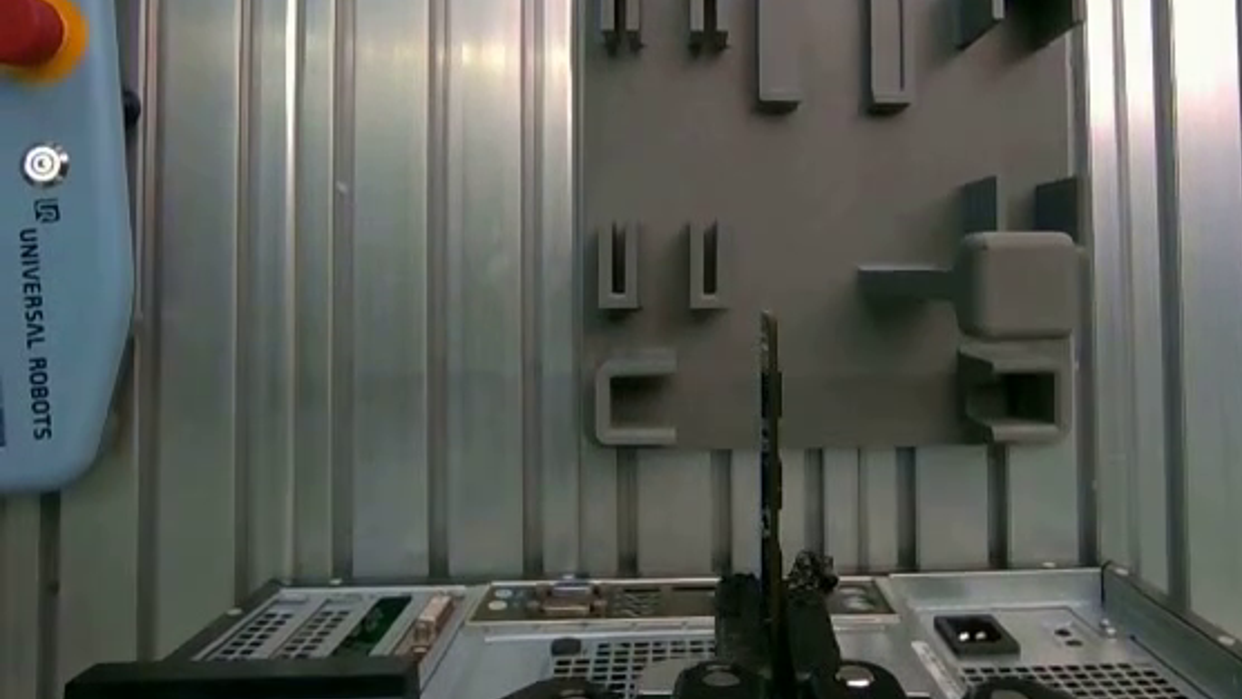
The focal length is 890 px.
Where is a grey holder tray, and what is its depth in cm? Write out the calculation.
Pixel: (827, 123)
Endpoints: (581, 192), (1077, 192)
Apparent size = 1077 - 581 = 496 px
Real size ~ 20.0 cm
Distance from the camera = focal length * real size / apparent size = 890 * 20.0 / 496 = 35.9 cm
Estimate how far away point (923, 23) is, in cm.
37.9
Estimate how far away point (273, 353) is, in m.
0.366
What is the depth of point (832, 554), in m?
0.374
